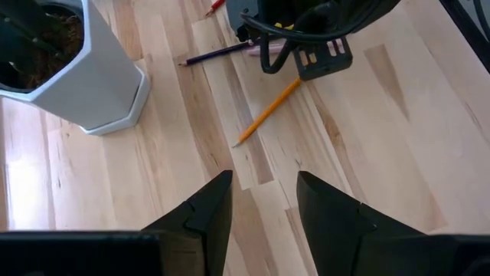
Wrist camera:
Is the dark pencil near (197, 60) horizontally offset to the right of the gripper?
No
To get the dark pencil near (197, 60) over to the yellow pencil near (295, 84), would it have to go right or left in the image?
right
Gripper should close in on the dark pencil near (197, 60). Down or up in the image?
up
